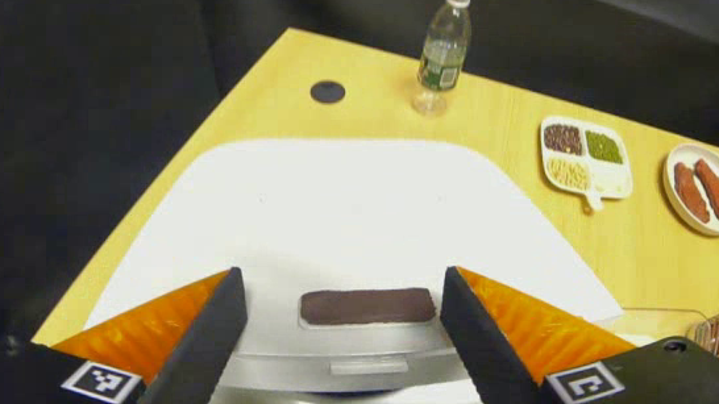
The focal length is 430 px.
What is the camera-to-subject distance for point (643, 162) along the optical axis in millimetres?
554

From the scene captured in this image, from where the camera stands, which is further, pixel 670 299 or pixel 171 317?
pixel 670 299

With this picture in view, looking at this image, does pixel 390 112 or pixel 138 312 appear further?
pixel 390 112

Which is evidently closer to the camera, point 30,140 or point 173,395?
point 173,395

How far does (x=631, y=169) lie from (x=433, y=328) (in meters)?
0.543

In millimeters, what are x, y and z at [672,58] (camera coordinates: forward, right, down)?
(573, 582, -255)

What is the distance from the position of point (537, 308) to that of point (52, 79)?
0.739 meters

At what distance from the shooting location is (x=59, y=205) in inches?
26.95

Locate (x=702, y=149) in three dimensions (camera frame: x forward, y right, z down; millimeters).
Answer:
(545, 589, -56)

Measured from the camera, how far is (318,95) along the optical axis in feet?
1.910

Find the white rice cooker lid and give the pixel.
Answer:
(336, 217)

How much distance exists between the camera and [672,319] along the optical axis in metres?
0.394

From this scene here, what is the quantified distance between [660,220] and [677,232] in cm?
3.7

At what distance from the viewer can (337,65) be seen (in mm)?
630

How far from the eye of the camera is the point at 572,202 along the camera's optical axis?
0.507 m

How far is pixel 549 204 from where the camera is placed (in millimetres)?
506

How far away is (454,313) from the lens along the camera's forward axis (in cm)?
15.1

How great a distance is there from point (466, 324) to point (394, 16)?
2.185ft
